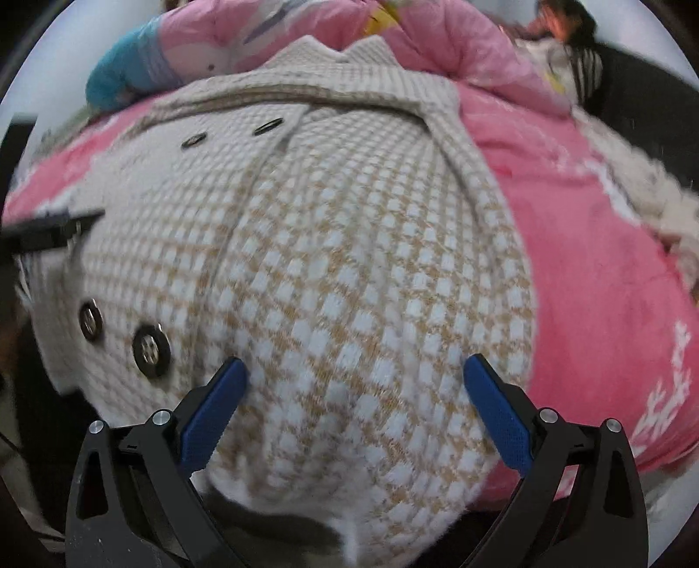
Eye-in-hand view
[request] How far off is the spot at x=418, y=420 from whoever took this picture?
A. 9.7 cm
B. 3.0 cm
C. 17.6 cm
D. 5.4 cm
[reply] A
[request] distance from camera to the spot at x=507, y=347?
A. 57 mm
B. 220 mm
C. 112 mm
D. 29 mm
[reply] C
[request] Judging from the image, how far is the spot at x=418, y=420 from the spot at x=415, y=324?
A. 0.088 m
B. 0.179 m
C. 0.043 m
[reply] C
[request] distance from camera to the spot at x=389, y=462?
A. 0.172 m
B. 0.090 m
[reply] B
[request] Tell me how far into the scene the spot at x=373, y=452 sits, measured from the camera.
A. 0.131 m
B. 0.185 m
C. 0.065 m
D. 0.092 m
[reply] D
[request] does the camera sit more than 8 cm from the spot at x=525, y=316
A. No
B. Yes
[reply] B
